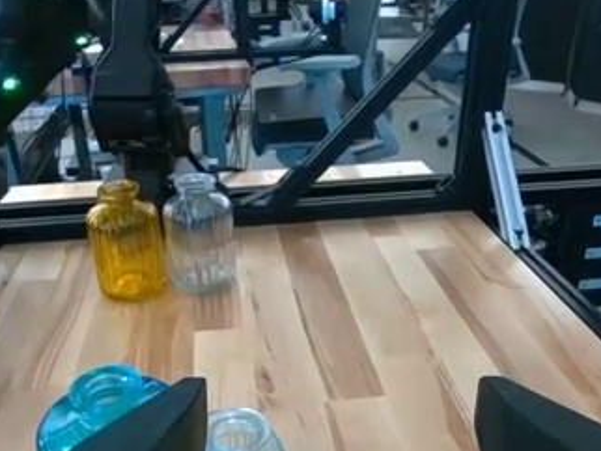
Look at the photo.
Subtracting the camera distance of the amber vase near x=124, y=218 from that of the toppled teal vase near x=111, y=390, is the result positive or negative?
negative
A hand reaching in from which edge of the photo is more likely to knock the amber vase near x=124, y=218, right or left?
left
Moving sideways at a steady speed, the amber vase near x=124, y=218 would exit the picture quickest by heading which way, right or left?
left
